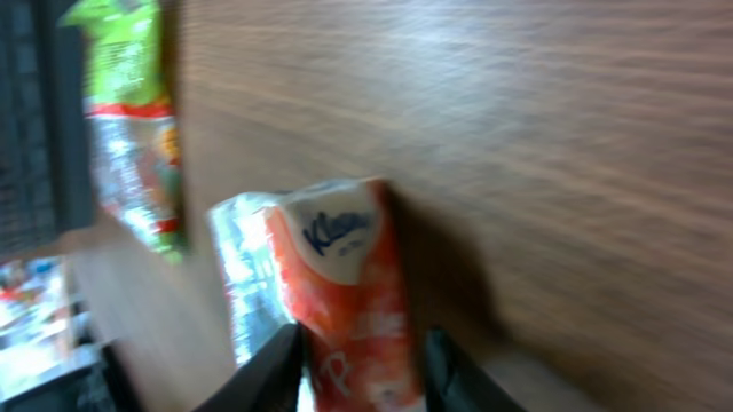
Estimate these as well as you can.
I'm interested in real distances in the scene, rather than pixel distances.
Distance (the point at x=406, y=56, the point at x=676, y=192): 7.5 cm
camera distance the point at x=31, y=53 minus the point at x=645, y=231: 29.7 cm
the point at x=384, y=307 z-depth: 9.6 cm
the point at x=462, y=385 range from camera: 6.3 cm
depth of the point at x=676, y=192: 7.1 cm
